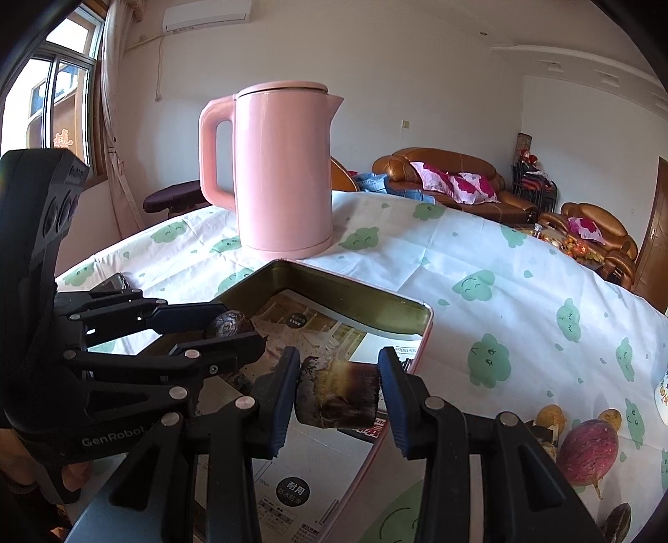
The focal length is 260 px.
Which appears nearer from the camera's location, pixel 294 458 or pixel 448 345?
pixel 294 458

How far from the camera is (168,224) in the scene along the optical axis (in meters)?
0.36

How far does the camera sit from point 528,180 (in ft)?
8.98

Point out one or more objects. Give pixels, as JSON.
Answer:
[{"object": "curtained window", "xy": [54, 108]}, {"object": "air conditioner", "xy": [206, 15]}]

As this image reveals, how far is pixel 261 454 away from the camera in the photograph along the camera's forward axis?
0.06 metres

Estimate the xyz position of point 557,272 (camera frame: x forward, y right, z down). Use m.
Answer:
(0.250, 0.297, -0.021)

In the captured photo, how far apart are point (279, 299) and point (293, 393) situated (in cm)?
15.5

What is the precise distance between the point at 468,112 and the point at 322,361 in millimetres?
3770

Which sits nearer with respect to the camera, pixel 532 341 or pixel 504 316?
pixel 532 341

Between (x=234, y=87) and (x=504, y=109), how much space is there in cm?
375.4

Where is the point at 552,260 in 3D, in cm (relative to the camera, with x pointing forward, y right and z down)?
(25.7, 29.4, -3.7)

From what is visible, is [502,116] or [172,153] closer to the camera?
[172,153]

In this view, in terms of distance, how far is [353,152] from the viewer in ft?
7.72

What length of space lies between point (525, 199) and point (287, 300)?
408.8 centimetres

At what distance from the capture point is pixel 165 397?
69 millimetres

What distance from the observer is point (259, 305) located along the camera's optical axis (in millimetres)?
234

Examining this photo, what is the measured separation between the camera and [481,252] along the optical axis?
0.997ft

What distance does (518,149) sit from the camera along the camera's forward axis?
9.810 feet
